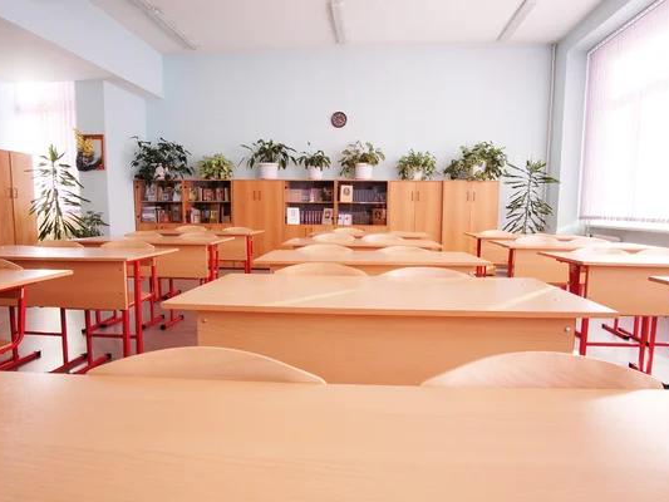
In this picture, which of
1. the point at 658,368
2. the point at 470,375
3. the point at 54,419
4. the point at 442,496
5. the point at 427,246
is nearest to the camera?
the point at 442,496

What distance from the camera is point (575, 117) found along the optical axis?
6.15 meters

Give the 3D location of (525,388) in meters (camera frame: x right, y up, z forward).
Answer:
(0.36, -0.26, 0.78)

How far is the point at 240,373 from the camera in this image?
2.67 feet

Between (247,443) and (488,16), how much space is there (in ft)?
21.1

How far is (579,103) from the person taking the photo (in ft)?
20.1

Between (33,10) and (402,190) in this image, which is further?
(402,190)

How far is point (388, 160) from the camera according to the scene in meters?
6.86

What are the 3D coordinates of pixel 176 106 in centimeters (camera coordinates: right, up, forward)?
(-271, 249, 712)

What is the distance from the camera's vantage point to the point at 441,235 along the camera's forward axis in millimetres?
6442

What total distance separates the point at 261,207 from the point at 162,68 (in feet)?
9.85

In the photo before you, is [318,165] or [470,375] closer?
[470,375]

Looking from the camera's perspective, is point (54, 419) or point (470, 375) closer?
point (54, 419)

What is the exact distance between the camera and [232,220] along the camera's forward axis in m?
6.81

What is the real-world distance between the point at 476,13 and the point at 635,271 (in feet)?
14.4

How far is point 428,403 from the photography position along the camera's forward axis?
2.30ft

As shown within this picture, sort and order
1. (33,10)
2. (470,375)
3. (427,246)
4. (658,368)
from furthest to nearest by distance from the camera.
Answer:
(33,10) > (427,246) > (658,368) > (470,375)

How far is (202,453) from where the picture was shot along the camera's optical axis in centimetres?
57

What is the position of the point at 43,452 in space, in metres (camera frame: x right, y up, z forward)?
(-0.40, -0.27, 0.57)

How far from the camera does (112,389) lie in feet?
2.48

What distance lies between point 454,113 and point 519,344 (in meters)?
6.04

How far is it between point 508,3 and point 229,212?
16.5ft

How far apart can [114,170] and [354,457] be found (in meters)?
6.84
